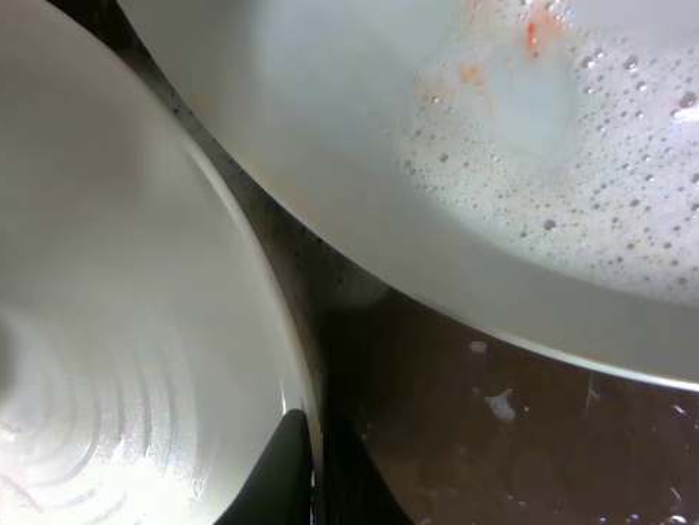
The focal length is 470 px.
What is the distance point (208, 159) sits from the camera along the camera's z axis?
9.1 centimetres

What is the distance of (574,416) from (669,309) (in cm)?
2.5

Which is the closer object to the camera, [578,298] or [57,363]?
[578,298]

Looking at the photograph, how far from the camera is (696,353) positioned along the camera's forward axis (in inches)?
2.84

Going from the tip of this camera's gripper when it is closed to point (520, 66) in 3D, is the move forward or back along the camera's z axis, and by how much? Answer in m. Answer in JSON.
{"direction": "back", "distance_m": 0.017}

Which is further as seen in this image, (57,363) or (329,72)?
(57,363)

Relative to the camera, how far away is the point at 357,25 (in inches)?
3.22

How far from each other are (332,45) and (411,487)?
8.9 cm

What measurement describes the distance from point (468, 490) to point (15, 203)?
0.389ft

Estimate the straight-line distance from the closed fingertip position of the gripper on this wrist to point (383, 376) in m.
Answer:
0.018

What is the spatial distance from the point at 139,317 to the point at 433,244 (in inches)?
2.61

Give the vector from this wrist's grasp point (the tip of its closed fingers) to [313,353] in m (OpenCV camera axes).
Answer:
(0.000, -0.016, 0.003)

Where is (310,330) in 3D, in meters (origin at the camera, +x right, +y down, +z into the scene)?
(-0.008, 0.014, 0.096)

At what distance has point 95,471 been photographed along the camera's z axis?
0.114 meters

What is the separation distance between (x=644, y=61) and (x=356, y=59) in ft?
0.147

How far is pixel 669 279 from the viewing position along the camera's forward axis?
80 millimetres

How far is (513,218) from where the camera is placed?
8.4cm

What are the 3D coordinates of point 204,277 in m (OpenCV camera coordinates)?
(-0.030, 0.003, 0.097)

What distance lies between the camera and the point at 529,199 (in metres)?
0.082

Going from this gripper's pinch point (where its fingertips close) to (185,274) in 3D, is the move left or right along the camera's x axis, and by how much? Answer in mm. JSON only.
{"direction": "left", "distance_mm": 28}

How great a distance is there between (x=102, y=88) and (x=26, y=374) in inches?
2.92

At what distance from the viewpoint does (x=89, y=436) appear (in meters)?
0.112

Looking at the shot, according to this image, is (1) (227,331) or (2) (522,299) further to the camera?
(1) (227,331)

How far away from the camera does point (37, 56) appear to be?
94mm

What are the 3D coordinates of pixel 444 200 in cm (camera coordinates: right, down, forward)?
(1.7, -1.1, 8.4)
